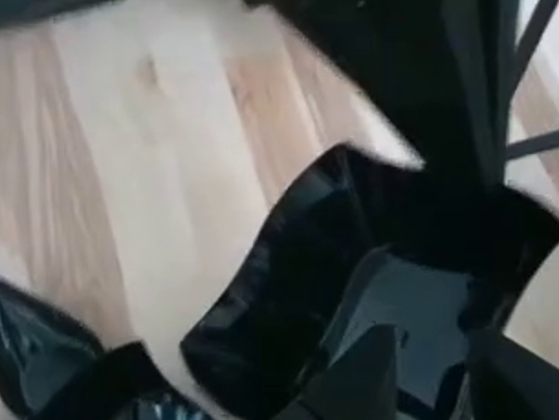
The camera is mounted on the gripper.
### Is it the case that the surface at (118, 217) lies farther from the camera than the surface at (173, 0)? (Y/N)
N

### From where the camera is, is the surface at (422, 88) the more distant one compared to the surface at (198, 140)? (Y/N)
N

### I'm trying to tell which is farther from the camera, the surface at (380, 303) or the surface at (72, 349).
The surface at (72, 349)

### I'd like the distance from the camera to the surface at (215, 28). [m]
0.438 m

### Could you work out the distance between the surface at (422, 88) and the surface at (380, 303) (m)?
0.059 m

